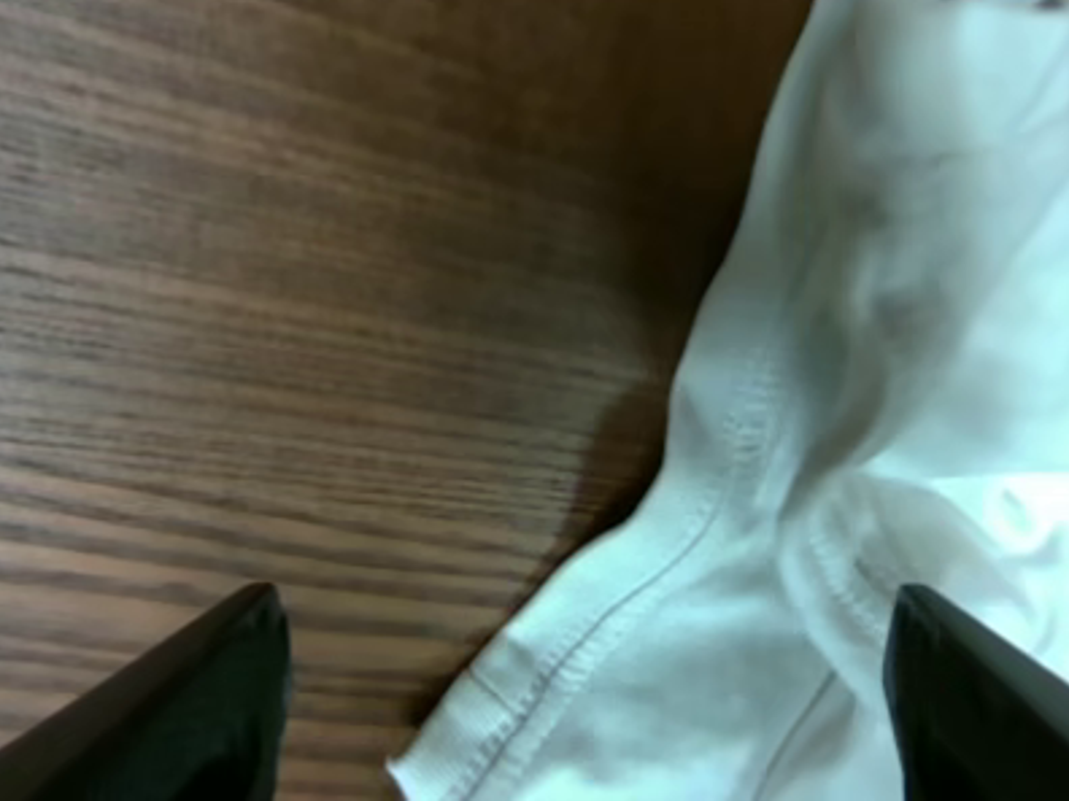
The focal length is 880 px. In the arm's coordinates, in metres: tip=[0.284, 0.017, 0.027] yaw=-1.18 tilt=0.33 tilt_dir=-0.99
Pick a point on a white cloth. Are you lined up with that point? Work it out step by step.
White cloth: at (1029, 405)
Spot straight below the gripper: (501, 439)
Gap right in the image ≈ 0.074 m
Gap up in the image ≈ 0.007 m
Image right, in the arm's axes = (cos(yaw), sin(yaw)) = (cos(-1.18), sin(-1.18)) = (0.381, -0.925)
Image up, in the arm's axes = (-sin(yaw), cos(yaw)) = (0.925, 0.381)
Move = gap right × image right + gap up × image up = 0.074 × (0.381, -0.925) + 0.007 × (0.925, 0.381) = (0.035, -0.066) m
Goal = tip + move = (0.284, 0.017) + (0.035, -0.066) = (0.319, -0.049) m
Length of the move = √(0.035² + (-0.066)²) = 0.075 m
Lined up (within 0.02 m)? 0.075 ≥ 0.02, so no
